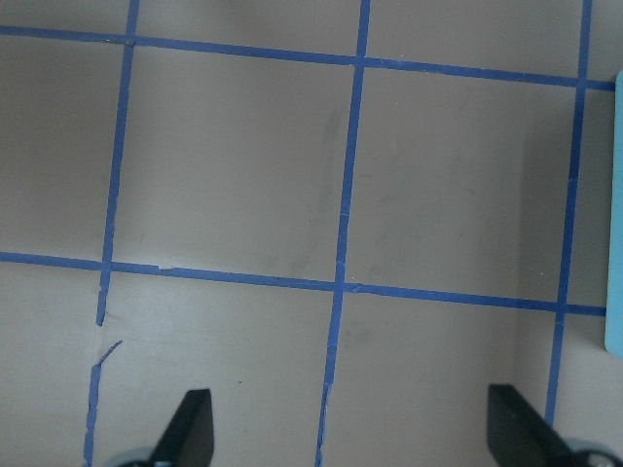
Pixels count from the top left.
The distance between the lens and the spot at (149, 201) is 47 cm.
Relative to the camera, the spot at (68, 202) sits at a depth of 47 cm.
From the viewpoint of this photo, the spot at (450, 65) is 48 cm away.
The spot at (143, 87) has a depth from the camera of 47 cm.
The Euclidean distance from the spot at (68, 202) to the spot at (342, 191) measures 29 cm.
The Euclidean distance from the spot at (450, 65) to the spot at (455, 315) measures 27 cm.
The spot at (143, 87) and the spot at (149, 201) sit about 12 cm from each other.
